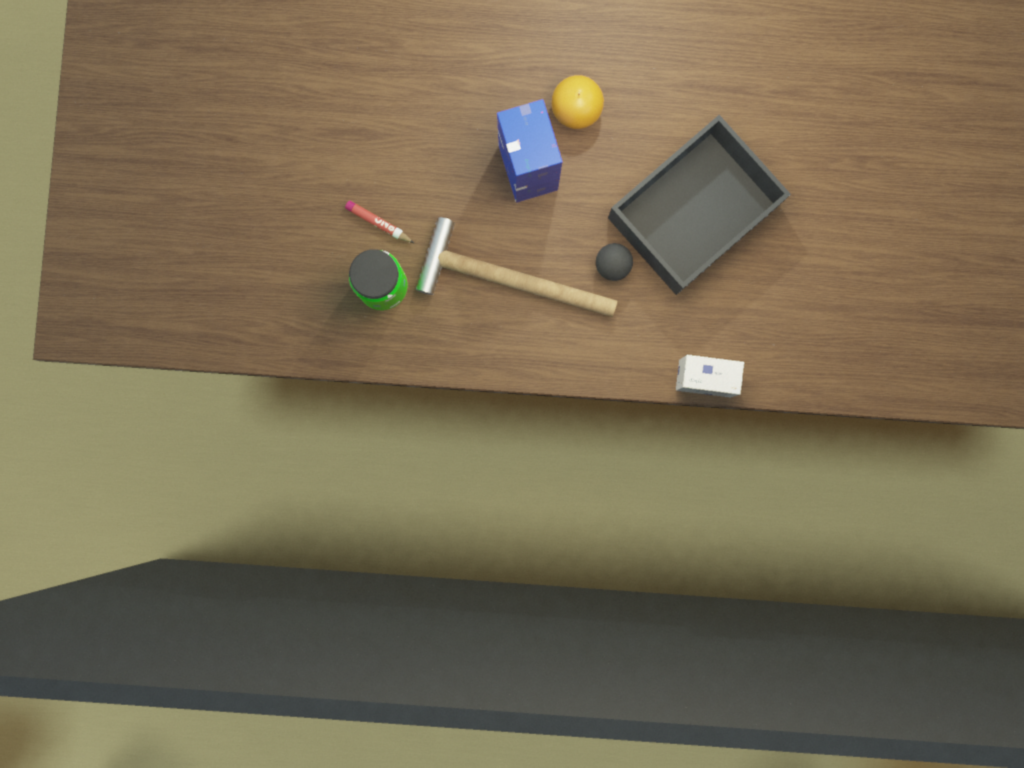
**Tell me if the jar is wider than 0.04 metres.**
Yes.

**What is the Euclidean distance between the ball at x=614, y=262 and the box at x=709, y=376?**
Estimated: 0.21 metres.

